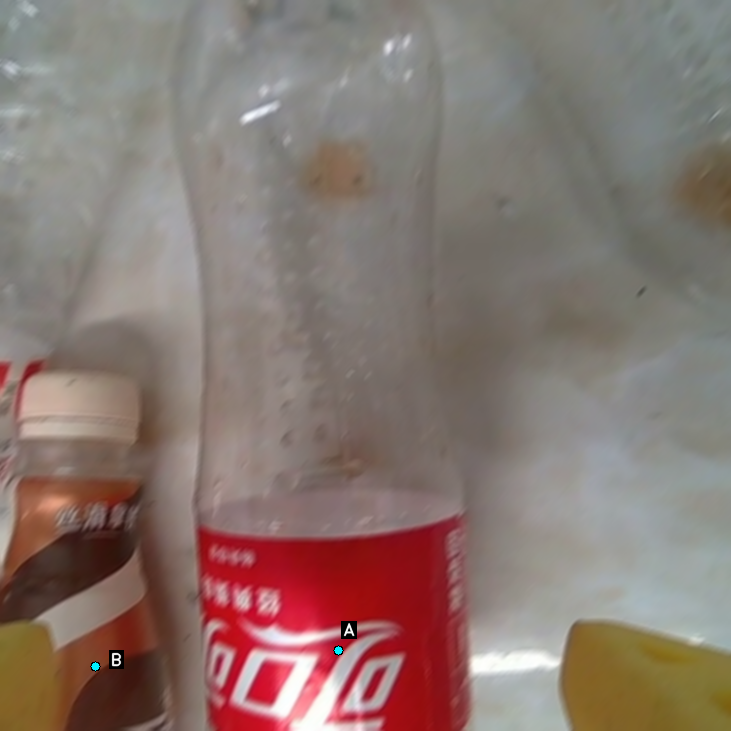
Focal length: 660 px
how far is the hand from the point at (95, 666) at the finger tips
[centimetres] 9.1 centimetres
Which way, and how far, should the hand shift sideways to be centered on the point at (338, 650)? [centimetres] 0.6 centimetres right
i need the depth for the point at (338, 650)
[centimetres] 12.6 centimetres
